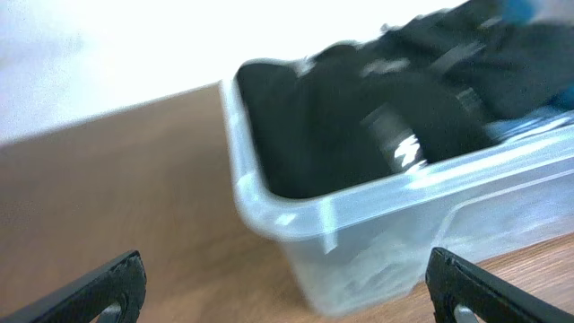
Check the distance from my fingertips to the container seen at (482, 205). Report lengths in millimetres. 118
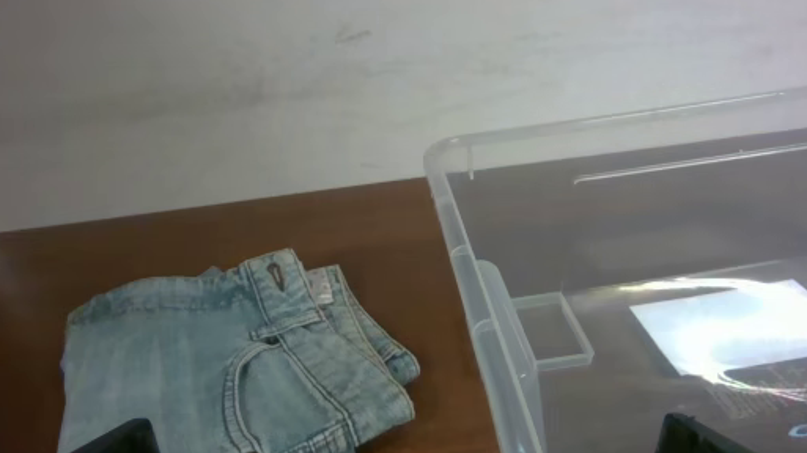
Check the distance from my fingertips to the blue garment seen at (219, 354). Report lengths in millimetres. 280
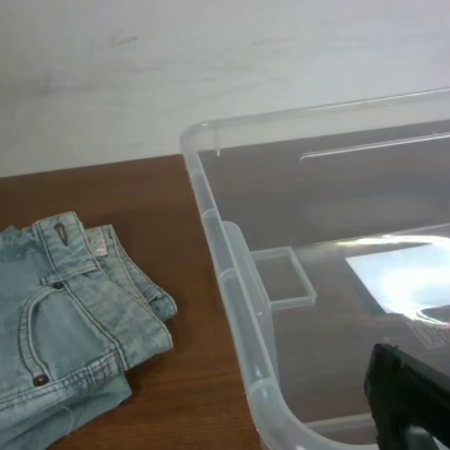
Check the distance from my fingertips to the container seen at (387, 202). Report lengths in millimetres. 354
